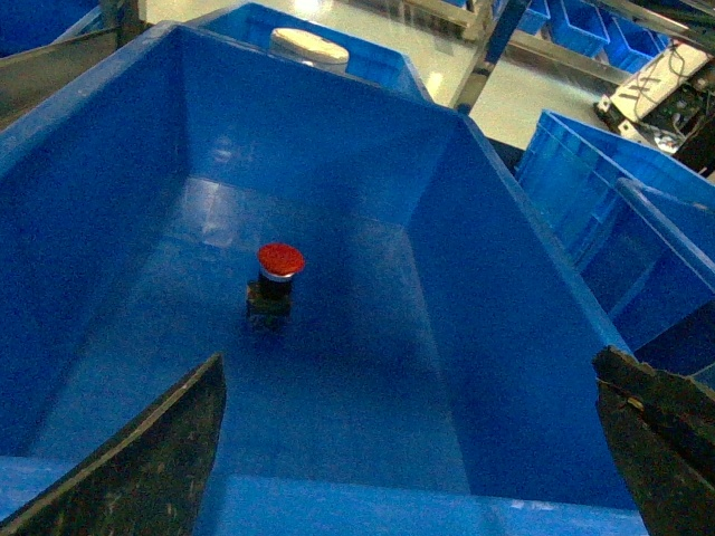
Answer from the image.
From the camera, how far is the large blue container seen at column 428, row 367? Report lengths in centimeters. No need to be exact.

Roughly 44 centimeters from the viewpoint.

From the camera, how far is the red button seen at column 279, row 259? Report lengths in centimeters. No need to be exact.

Roughly 38 centimeters from the viewpoint.

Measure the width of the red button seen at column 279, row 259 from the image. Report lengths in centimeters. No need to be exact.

Maybe 4 centimeters.

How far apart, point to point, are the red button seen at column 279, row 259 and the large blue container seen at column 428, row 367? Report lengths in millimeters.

Just about 182 millimeters.

